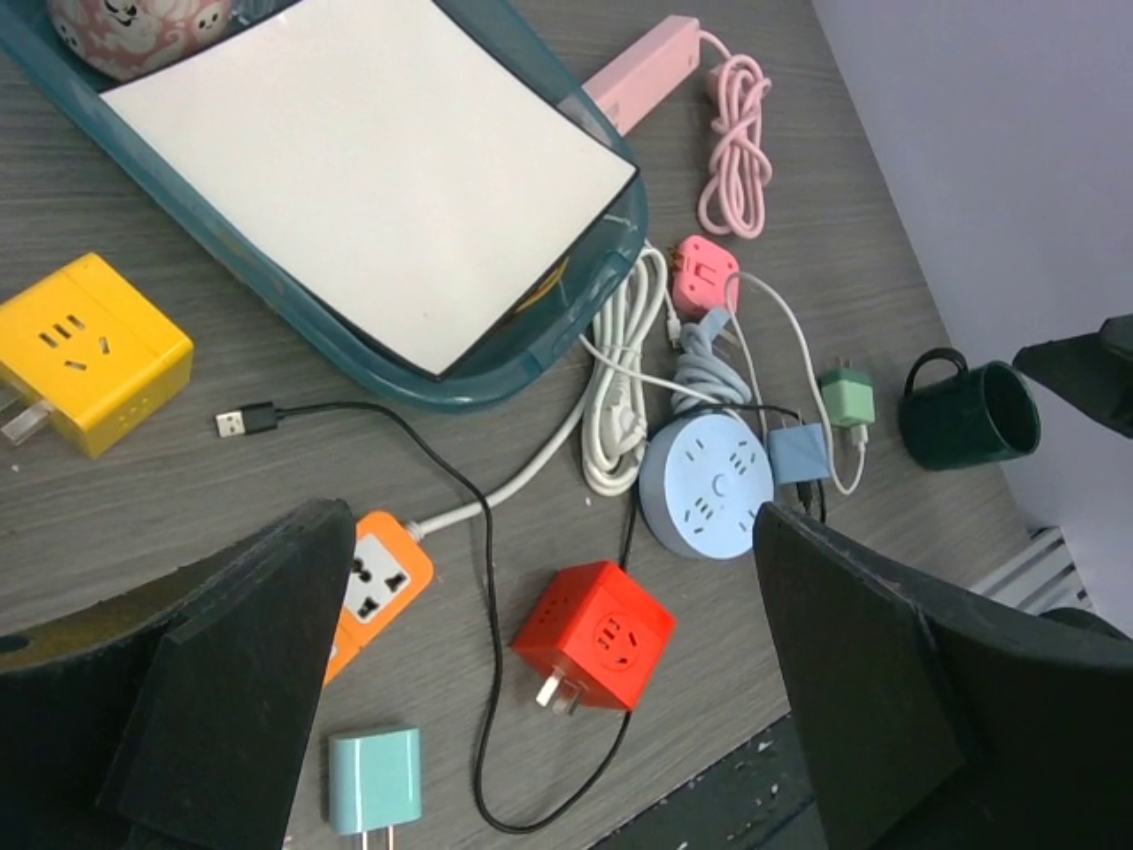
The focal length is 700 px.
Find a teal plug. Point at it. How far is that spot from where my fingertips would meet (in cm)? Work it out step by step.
Where the fingertips would meet: at (552, 514), depth ≈ 14.9 cm
Teal plug: at (376, 765), depth ≈ 32.9 cm
Ahead = object depth - fingertip depth = 32.9 - 14.9 = 18.0 cm
Right of the fingertips ≈ -8.8 cm
Down from the fingertips ≈ 14.3 cm
Distance = √(ahead² + right² + down²) = √(18.0² + (-8.8)² + 14.3²) = 24.6 cm
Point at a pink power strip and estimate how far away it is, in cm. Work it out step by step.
Position in the image: (659, 62)
Edges: (632, 47), (671, 91)
Span in pixels = √((671 - 632)² + (91 - 47)²) = 59 px
True span ≈ 4.8 cm
Depth = focal length · true span / span in pixels = 700 · 4.8 / 59 = 56.9 cm
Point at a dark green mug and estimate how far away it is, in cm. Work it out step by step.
Position in the image: (965, 420)
Edges: (955, 350), (977, 465)
Span in pixels = √((977 - 955)² + (465 - 350)²) = 117 px
True span ≈ 10.5 cm
Depth = focal length · true span / span in pixels = 700 · 10.5 / 117 = 62.8 cm
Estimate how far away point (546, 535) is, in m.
0.440
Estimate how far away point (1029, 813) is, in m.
0.066
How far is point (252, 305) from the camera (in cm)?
38.7
